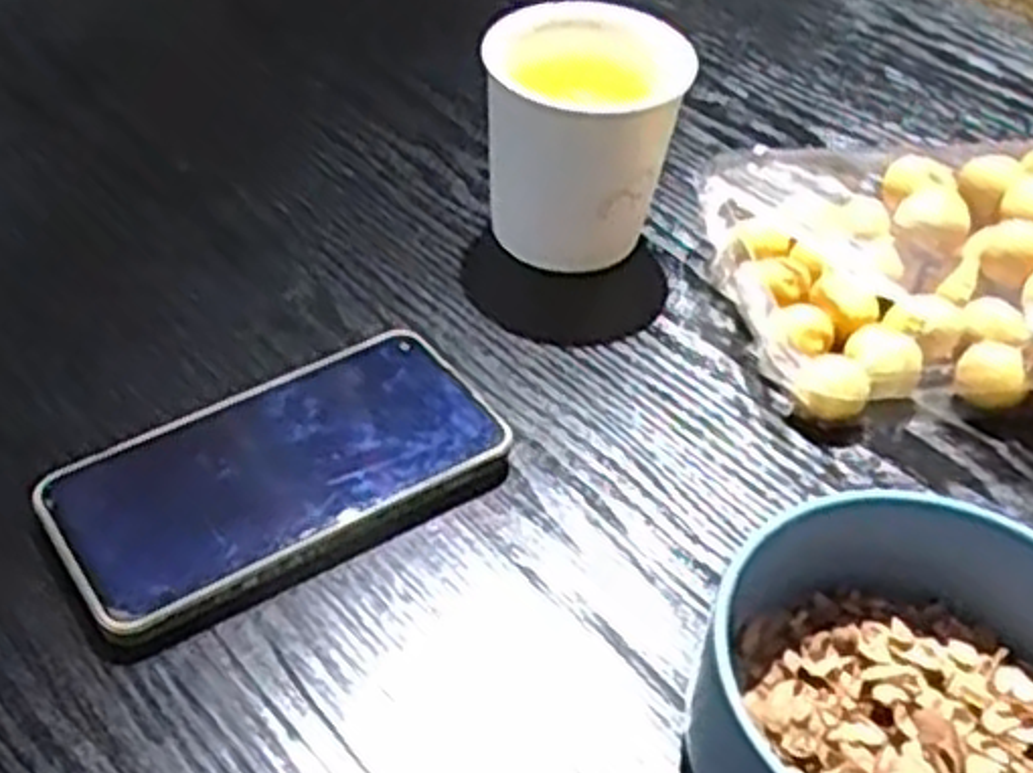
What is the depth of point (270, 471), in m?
0.428
